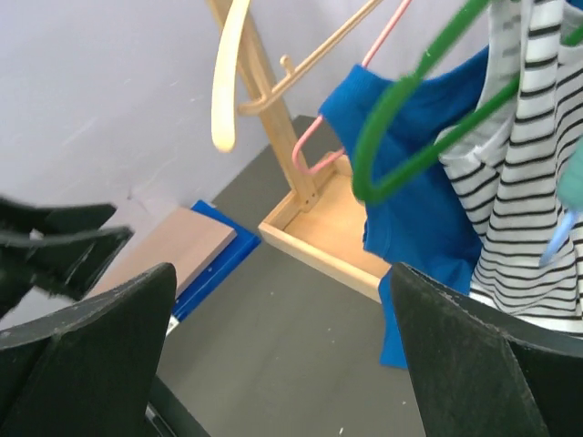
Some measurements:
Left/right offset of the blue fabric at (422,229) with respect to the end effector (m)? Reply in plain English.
Best guess: 0.143 m right.
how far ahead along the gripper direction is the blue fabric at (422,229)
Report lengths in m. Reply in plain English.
I'd say 0.155 m.
